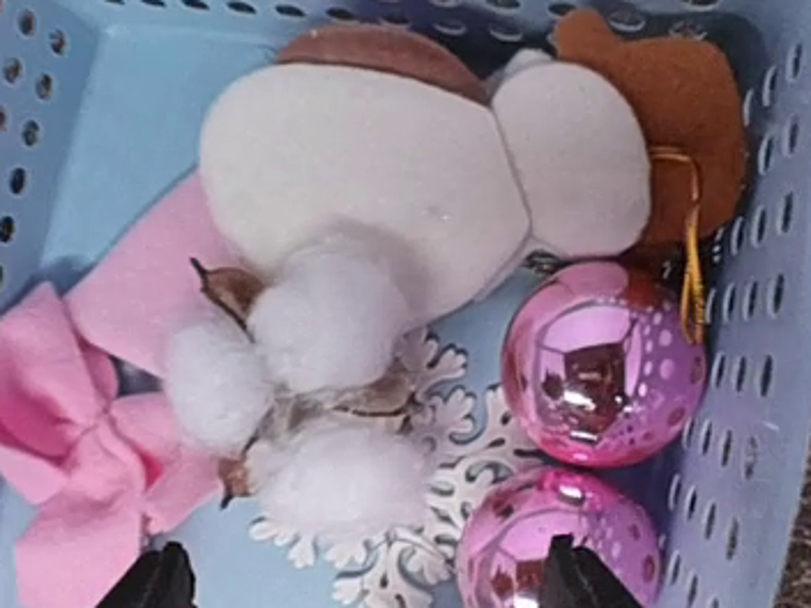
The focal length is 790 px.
Question: Someone wants to drag the white-and-brown plush ornament at (408,164) to the pink bow at (74,441). Do they drag it right or left in the picture?
Answer: left

Question: Right or left — which way should the gripper go to line up with the white snowflake at (420,544)?
Answer: right

Question: Gripper should approach the white-and-brown plush ornament at (408,164). Up or down in the image?
Answer: up

